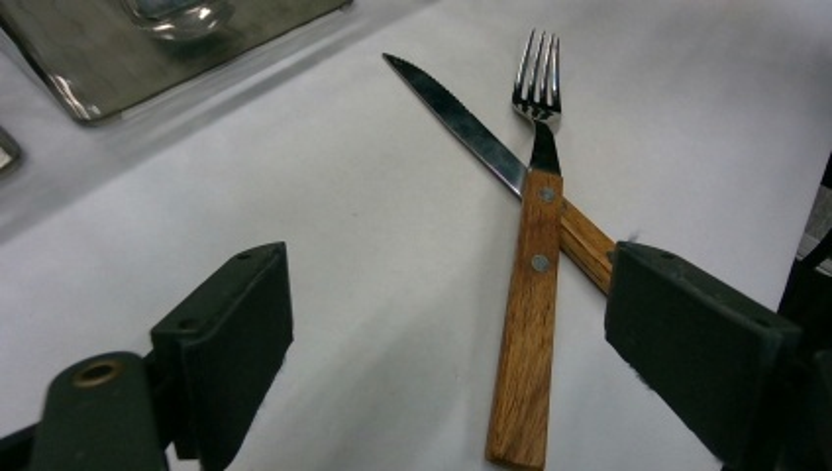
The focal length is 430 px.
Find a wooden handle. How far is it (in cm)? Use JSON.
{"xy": [587, 246], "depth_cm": 15.2}
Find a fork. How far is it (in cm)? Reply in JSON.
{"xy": [515, 446], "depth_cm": 11.6}
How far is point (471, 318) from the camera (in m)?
0.143
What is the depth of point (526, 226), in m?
0.145
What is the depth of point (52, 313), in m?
0.127
